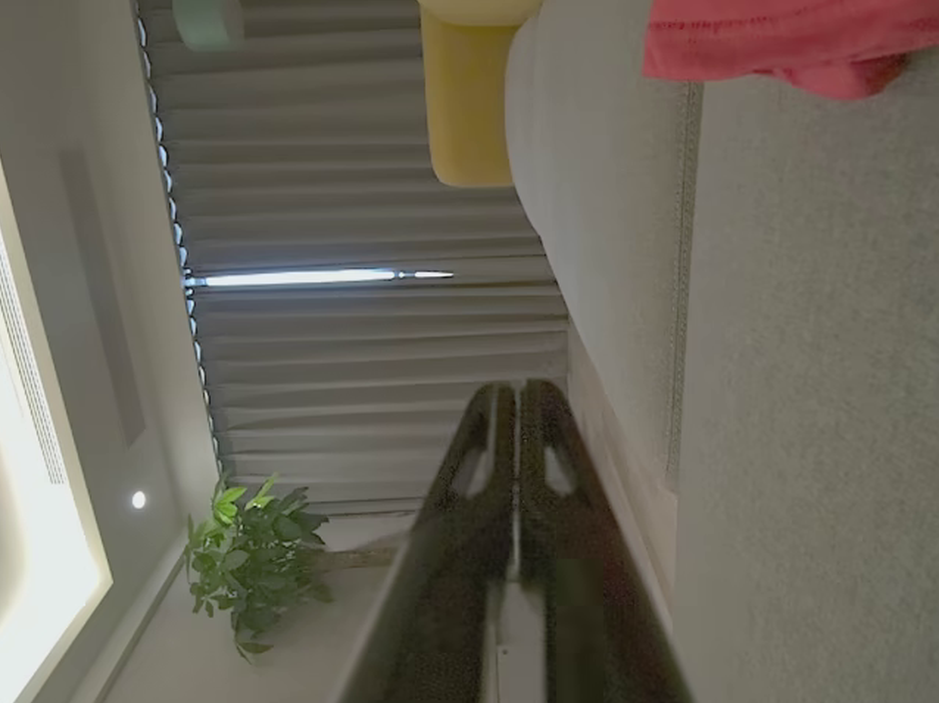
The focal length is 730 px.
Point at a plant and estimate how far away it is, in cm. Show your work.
Pixel: (250, 555)
Endpoints: (251, 499), (262, 651)
Span in the image = √((262 - 251)² + (651 - 499)²) = 152 px
True span ≈ 71.2 cm
Depth = focal length × true span / span in the image = 730 × 71.2 / 152 = 341.9 cm
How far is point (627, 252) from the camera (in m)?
0.649
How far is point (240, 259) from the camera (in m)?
3.776
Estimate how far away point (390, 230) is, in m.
3.754
